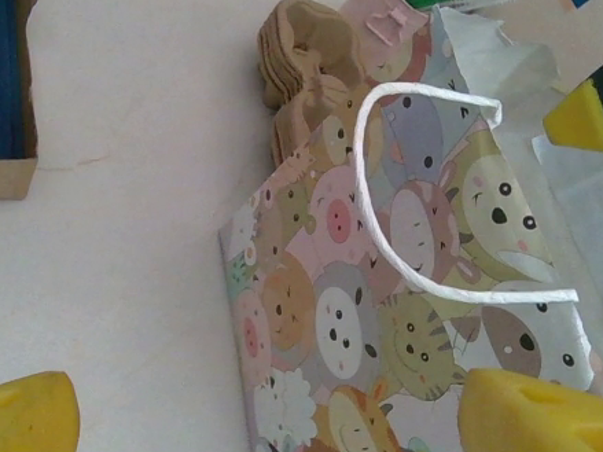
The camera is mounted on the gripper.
what's the real distance the paper bag at <396, 320> to the surface at <29, 122>
Give it in millimetres. Tell me briefly.
Somewhere around 280 millimeters.
Q: distance between the surface at <213, 381> and the surface at <30, 73> (millimetres)? Answer in a sentence.
It's about 269 millimeters.
Could you tell me how far apart the surface at <55, 324> and the surface at <285, 120> really are (millimetres)? Tell me briefly.
About 247 millimeters apart.
What is the distance between the camera and the paper bag at <396, 320> (millimetres)? Tell me briefly.
275 millimeters.
What's the depth of the surface at <213, 381> in this frame (millimetres)? Tell me briefly.
Around 402 millimeters.
Compute the depth of the surface at <330, 377> in camera coordinates. Give it in millimetres. Tell me briefly.
Roughly 317 millimeters from the viewpoint.
Relative to the camera, is the surface at <30, 73> farther off than the surface at <285, 120>? Reply YES or NO.
NO.
Looking at this photo, what's the depth of the surface at <55, 324> (millimetres)? Answer in a sentence.
That's 355 millimeters.
